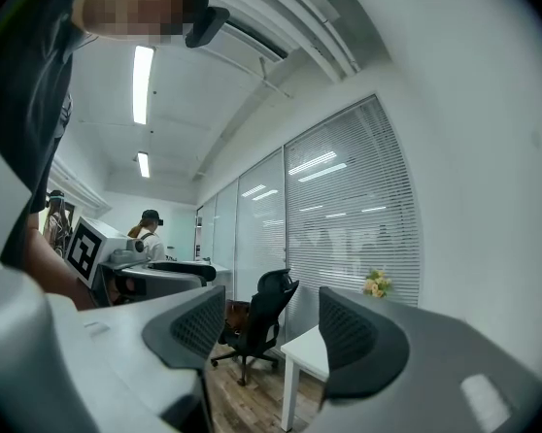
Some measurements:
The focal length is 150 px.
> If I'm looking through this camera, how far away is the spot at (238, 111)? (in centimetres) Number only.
260.1
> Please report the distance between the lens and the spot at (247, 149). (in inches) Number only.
103.3
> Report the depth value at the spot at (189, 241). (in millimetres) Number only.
4836
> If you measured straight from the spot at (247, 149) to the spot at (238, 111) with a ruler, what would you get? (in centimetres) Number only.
92.7
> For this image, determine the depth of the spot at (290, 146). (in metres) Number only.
1.745
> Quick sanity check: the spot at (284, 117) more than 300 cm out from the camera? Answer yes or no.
No
